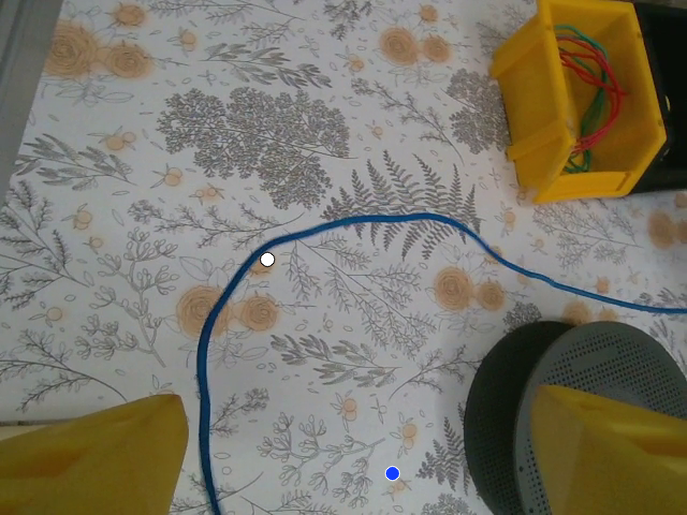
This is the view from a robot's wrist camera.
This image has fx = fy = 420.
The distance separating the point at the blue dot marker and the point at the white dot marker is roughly 20.2 cm.
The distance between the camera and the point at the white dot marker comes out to 33.5 cm.
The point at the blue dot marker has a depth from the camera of 34.1 cm.
